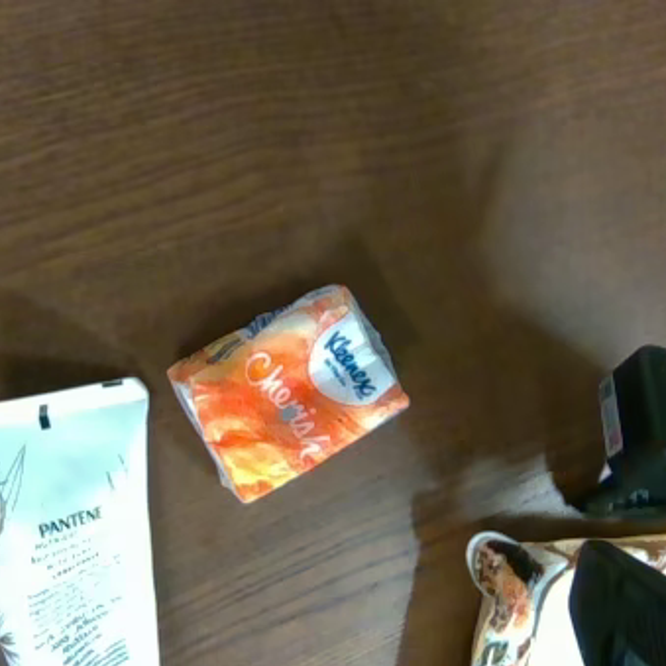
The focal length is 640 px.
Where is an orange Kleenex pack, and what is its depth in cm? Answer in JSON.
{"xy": [289, 386], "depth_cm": 22.5}
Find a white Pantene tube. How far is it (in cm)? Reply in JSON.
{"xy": [36, 460], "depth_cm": 19.8}
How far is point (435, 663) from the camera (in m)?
0.287
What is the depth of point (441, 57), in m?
0.259
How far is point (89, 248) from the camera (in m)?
0.224
